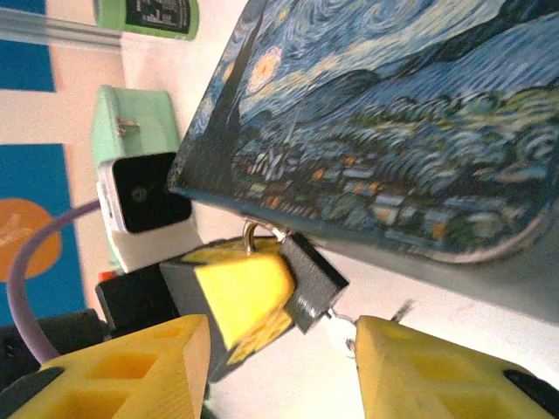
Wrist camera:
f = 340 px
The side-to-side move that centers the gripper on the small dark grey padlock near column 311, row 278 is 0.011 meters right.
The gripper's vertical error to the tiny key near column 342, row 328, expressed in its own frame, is 0.024 meters down.
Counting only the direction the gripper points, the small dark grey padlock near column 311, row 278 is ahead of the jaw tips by 0.033 meters.
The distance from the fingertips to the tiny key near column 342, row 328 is 0.041 meters.
